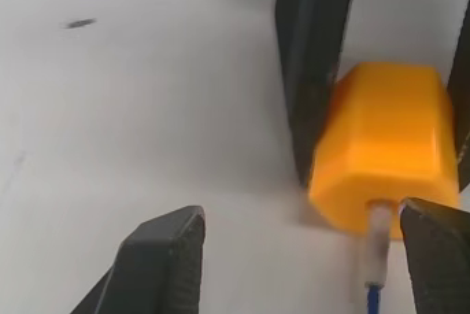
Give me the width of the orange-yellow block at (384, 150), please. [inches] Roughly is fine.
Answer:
about 1 inch
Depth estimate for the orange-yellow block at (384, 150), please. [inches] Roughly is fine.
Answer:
about 4 inches
